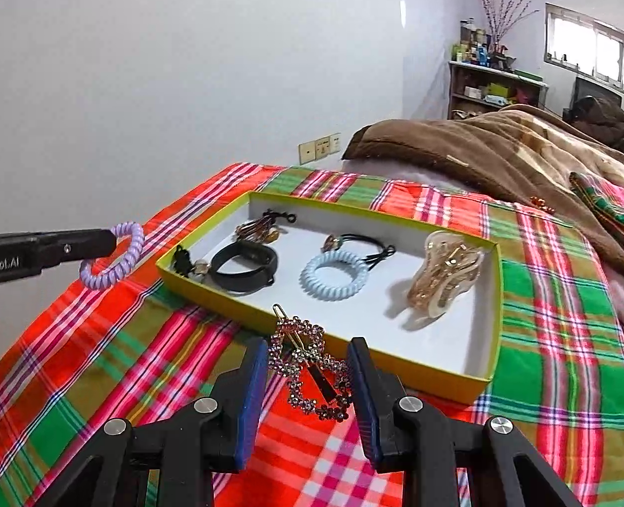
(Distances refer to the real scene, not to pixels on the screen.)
Prompt: Length of the straight line joining the spot at (396, 92) and the spot at (81, 306)? Round it.
Response: My estimate is 67 inches.

Prompt: Please report the distance between the lens and the spot at (396, 92). Round it.
Response: It's 58 inches away.

Prompt: How much distance separates the camera from the spot at (139, 104)? Round it.
Response: The spot at (139, 104) sits about 28 inches away.

Prompt: In this image, which is closer: the spot at (81, 306) or the spot at (446, 292)?
Response: Looks like the spot at (446, 292).

